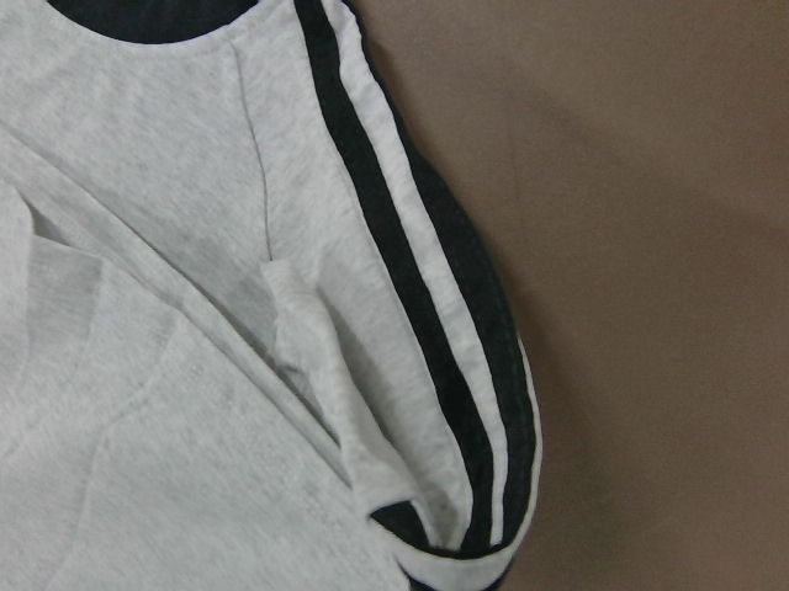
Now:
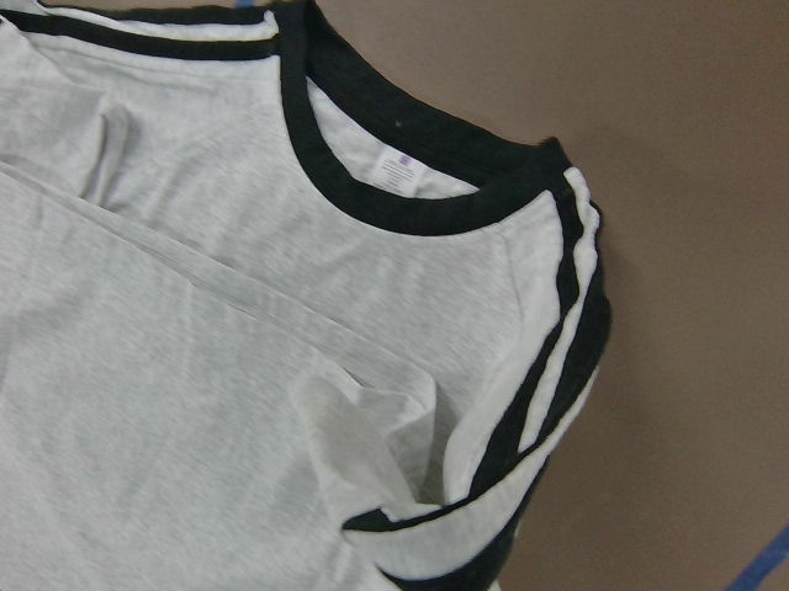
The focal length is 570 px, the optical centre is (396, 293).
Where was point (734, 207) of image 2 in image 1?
out of view
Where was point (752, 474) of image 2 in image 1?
out of view
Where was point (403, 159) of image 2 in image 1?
out of view
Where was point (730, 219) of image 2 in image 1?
out of view
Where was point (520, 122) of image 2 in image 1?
out of view
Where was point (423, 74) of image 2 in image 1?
out of view
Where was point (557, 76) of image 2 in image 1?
out of view
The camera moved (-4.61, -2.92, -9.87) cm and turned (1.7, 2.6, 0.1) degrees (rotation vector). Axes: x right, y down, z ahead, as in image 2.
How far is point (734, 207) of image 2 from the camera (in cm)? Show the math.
Same point in image 1: out of view, so can't triangulate
Estimated depth ≈ 27.3 cm
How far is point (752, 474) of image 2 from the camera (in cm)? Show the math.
Same point in image 1: out of view, so can't triangulate
Estimated depth ≈ 27.7 cm
